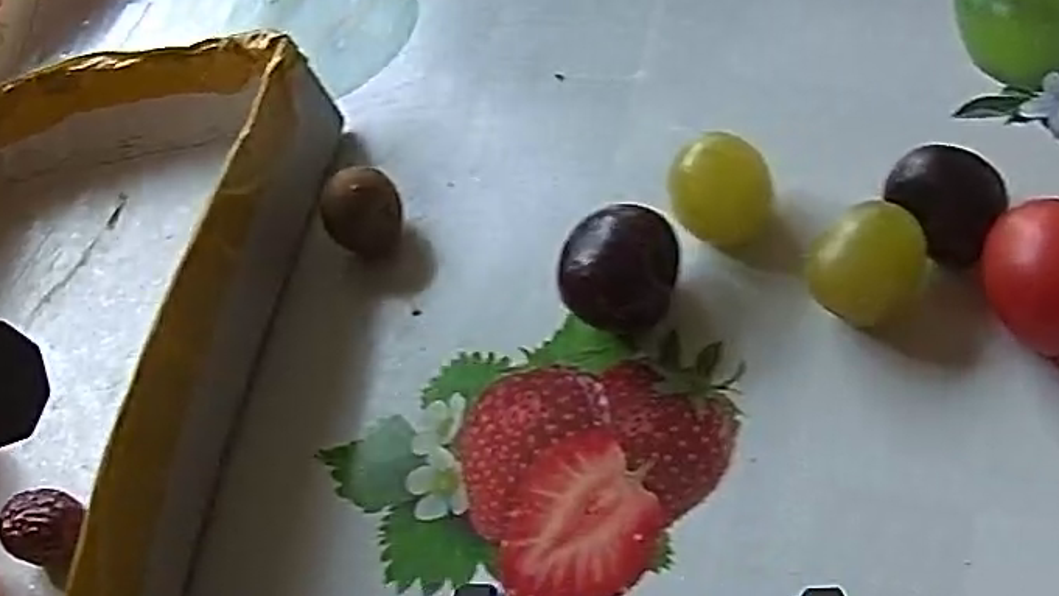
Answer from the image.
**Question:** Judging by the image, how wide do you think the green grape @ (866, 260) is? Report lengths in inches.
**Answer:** 1.0 inches

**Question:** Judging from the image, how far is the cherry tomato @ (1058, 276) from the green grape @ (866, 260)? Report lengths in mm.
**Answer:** 38 millimetres

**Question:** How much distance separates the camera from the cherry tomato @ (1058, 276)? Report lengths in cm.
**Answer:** 16.9 centimetres

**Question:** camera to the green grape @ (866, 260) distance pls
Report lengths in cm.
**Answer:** 18.6 centimetres

